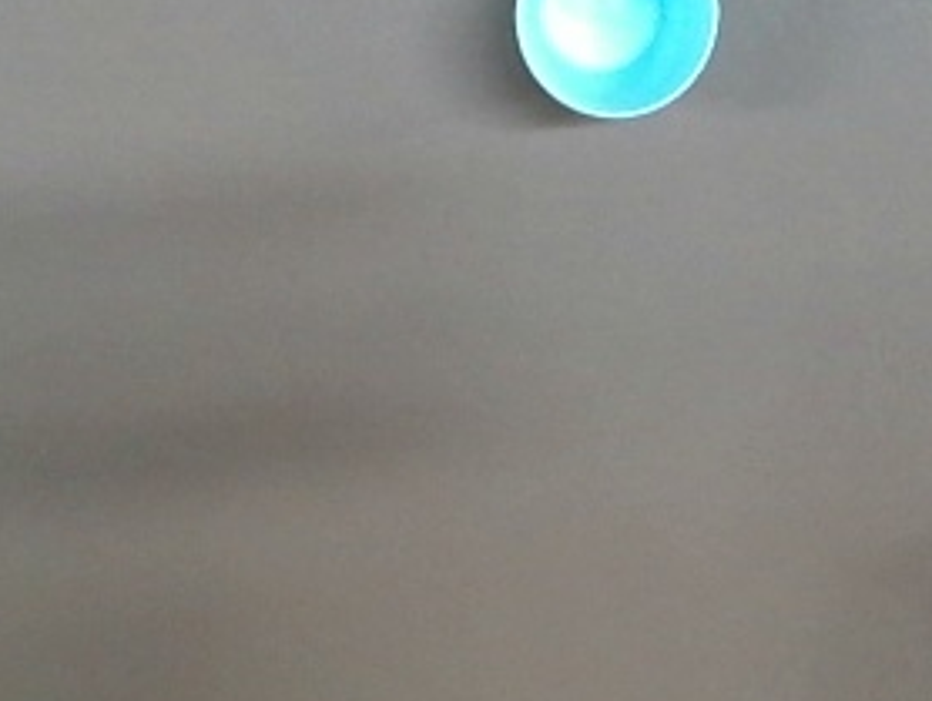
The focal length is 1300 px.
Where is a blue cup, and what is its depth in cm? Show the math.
Location: (615, 8)
Opposite edges: (517, 13), (719, 13)
Size in pixels = 719 - 517 = 202 px
Physical size ~ 8.3 cm
Depth = focal length * physical size / size in pixels = 1300 * 8.3 / 202 = 53.4 cm
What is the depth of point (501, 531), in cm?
63.0
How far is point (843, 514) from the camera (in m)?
0.63
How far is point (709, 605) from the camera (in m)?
0.64
